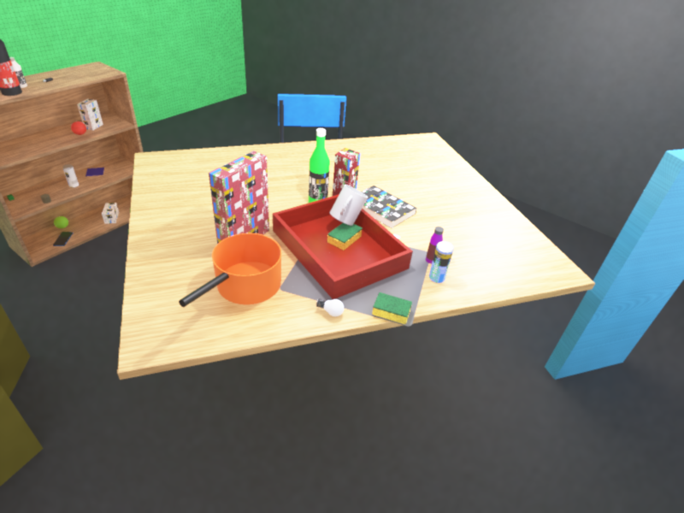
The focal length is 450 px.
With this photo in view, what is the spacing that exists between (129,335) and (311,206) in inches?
29.07

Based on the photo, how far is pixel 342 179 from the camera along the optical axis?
172.9 centimetres

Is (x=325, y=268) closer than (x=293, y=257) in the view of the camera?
Yes

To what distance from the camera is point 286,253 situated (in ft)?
5.006

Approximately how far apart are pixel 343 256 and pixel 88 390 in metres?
1.414

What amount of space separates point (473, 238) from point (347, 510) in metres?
1.141

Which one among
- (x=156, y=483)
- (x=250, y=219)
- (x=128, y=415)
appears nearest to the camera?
(x=250, y=219)

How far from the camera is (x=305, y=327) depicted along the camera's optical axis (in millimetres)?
1278

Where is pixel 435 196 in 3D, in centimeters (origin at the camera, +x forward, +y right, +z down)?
(188.7, 38.9, -25.0)

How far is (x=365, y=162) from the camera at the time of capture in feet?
6.799

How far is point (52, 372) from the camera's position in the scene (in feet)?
6.977

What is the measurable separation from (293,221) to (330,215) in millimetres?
156

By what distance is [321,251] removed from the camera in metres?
1.541

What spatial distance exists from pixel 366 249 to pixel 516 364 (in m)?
1.282

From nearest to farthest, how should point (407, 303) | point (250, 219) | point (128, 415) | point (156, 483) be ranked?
point (407, 303) < point (250, 219) < point (156, 483) < point (128, 415)

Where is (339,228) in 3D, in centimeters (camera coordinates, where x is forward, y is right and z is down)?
(158.9, -1.0, -9.7)

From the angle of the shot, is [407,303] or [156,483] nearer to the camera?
[407,303]

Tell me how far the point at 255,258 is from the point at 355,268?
0.325 metres

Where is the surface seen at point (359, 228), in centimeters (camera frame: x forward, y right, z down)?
(159.7, 6.2, -9.8)

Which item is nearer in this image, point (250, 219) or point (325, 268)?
point (325, 268)

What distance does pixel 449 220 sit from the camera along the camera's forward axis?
5.755ft

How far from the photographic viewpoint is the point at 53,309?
2.423 m

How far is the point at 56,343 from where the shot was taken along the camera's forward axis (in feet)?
7.403
